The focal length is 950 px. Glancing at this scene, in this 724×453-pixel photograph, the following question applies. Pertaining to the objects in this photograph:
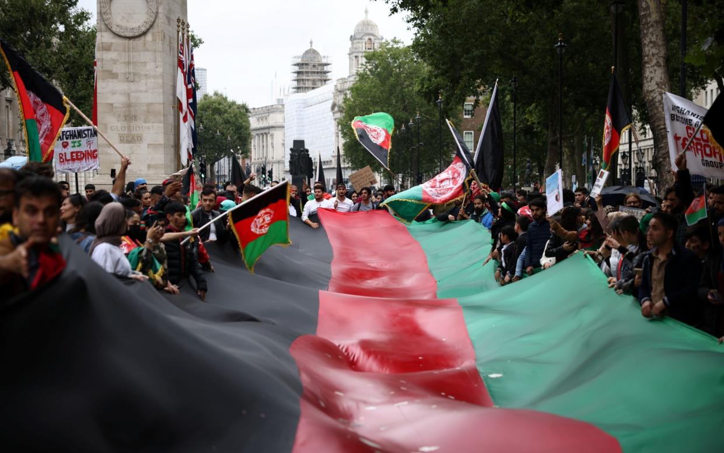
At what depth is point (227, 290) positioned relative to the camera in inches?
418

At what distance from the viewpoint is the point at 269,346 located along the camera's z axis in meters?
7.52

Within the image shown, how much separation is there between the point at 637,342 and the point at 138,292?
11.9 feet

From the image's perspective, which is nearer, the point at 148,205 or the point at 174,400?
the point at 174,400

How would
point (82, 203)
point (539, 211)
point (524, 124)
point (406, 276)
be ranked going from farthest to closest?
1. point (524, 124)
2. point (406, 276)
3. point (539, 211)
4. point (82, 203)

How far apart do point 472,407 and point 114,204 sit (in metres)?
3.10

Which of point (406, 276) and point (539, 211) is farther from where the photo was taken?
point (406, 276)

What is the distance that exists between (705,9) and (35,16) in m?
32.2

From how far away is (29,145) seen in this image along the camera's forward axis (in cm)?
1180

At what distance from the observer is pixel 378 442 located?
19.0 ft

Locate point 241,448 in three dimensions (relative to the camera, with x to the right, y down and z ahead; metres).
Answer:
(-0.68, 1.24, 5.32)

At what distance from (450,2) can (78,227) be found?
3144cm

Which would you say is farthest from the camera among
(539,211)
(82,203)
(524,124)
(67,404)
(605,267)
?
(524,124)

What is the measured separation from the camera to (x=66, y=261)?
4777mm

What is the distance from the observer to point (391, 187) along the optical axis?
25.7 m

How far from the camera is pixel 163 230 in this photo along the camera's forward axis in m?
8.16

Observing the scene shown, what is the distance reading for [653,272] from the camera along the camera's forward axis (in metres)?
7.20

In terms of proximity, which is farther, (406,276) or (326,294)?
(406,276)

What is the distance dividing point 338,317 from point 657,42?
33.6 ft

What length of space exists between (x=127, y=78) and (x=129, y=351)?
69.0 feet

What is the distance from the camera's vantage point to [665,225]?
6953mm

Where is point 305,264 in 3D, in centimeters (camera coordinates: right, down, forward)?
(-92, 62, 1548)

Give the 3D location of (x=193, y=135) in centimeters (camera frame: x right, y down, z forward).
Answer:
(-436, -236, 2453)
